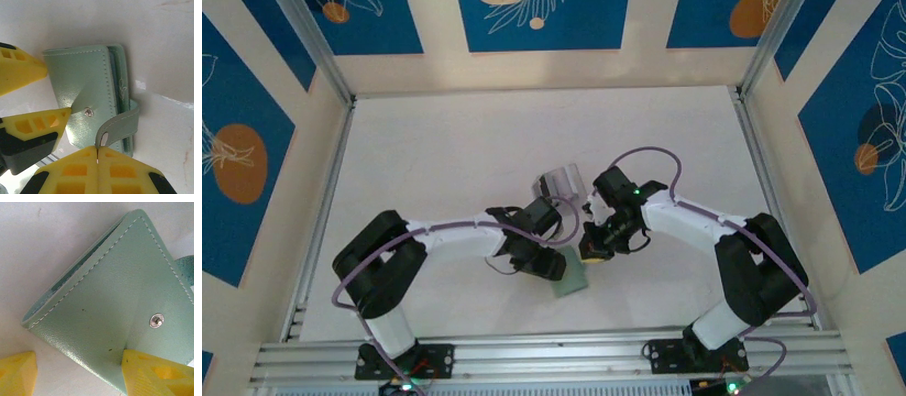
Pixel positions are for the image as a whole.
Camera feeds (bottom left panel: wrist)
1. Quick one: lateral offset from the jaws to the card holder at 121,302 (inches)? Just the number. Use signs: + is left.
-0.8
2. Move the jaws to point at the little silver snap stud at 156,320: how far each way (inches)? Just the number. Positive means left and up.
(-1.7, +0.8)
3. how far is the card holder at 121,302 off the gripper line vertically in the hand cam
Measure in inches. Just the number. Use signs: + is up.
+1.4
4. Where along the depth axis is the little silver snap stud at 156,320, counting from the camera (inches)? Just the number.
3.6
